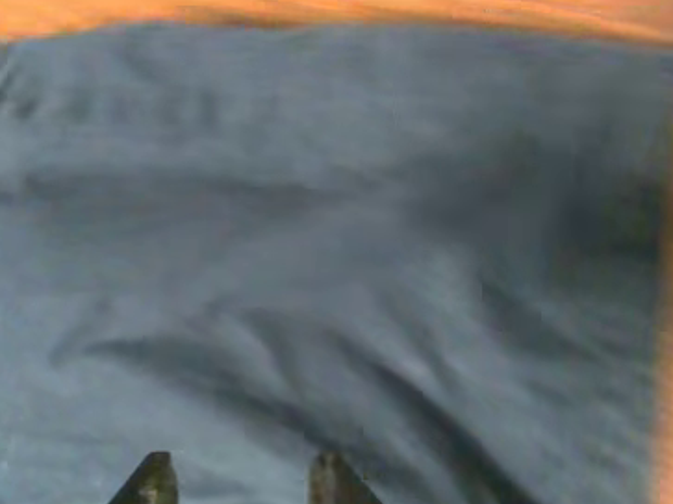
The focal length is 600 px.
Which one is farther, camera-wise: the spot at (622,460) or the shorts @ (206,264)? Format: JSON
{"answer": "shorts @ (206,264)"}

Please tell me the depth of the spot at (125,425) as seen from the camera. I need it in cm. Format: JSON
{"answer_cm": 23}

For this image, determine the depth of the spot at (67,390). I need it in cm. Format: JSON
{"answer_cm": 23}

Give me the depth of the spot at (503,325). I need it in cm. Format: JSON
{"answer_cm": 21}

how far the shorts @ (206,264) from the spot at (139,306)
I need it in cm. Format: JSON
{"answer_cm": 3}

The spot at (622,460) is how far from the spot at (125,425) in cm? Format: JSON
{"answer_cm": 17}

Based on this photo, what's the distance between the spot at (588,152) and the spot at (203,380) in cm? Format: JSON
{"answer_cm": 16}

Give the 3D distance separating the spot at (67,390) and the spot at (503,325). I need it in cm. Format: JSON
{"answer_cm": 17}

